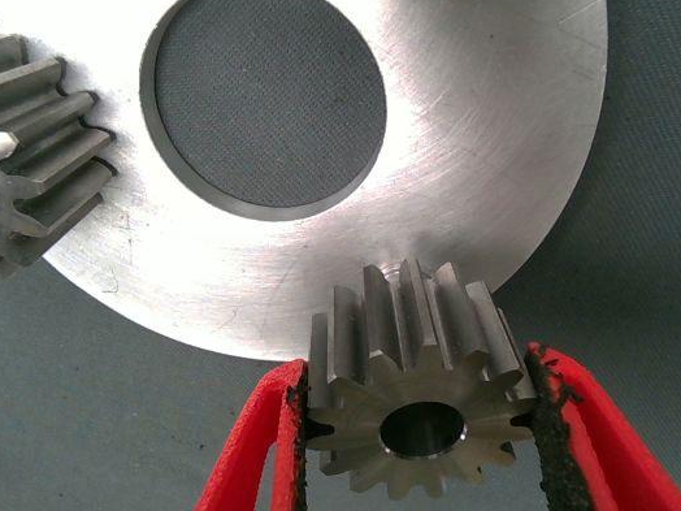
- pixel column 629, row 483–pixel column 316, row 308 distance (cm): 7.9
- estimated depth of pixel column 420, row 288 (cm): 8.9
- depth at the smaller gear at pixel column 413, row 403 (cm): 9.4
